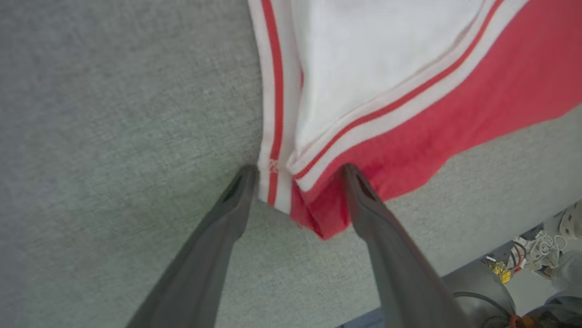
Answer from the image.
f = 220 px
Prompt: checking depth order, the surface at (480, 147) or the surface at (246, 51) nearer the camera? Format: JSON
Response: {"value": "surface at (246, 51)"}

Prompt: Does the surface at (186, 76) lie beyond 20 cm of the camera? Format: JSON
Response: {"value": false}

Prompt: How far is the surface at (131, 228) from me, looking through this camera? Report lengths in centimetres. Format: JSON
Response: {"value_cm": 9}

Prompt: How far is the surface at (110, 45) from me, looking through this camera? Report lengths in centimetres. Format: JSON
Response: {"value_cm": 7}

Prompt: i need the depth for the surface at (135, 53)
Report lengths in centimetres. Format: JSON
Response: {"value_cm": 7}

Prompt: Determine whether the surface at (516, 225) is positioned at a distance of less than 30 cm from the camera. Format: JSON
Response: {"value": true}

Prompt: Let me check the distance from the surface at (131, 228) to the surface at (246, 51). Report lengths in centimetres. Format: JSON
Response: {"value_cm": 9}

